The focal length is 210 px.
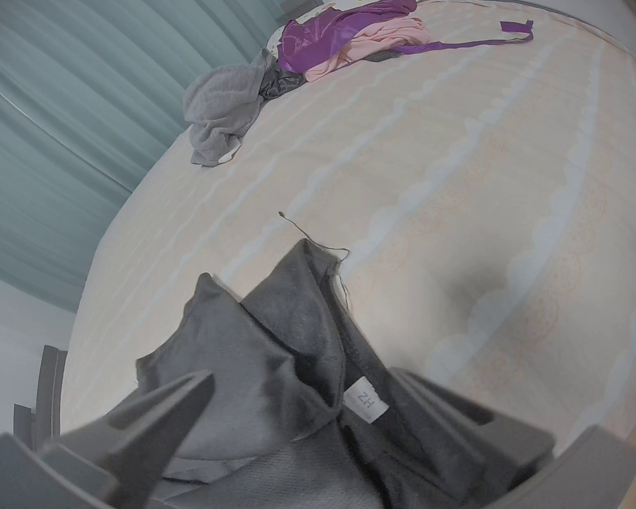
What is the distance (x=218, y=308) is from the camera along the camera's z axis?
0.15 metres

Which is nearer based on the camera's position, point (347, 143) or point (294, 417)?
point (294, 417)

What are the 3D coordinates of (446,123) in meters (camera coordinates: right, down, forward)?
(0.107, -0.107, 0.146)

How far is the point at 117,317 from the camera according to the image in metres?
0.27

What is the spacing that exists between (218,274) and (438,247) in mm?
175

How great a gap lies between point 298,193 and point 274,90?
321 millimetres

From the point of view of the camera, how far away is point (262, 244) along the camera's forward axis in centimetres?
17.3

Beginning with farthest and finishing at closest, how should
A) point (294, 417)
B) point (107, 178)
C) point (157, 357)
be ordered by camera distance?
point (107, 178), point (157, 357), point (294, 417)

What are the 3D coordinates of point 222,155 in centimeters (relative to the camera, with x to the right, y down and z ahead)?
(-14.8, -15.8, 30.0)

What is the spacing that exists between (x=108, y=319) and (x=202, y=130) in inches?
16.11

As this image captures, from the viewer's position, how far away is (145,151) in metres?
1.05

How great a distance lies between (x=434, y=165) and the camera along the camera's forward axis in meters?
0.13

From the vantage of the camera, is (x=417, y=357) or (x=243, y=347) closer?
(x=417, y=357)

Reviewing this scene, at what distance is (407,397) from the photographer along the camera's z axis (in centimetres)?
7.4

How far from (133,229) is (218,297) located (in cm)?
53.4

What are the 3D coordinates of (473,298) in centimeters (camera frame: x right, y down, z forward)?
(7.6, 2.0, 9.0)

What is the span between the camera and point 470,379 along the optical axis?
74mm

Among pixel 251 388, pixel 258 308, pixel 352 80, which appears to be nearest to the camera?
pixel 251 388

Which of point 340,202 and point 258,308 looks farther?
point 340,202

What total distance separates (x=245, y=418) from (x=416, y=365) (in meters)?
0.09

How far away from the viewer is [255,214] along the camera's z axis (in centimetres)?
19.8

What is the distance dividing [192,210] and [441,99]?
1.098 feet

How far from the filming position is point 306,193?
179 millimetres
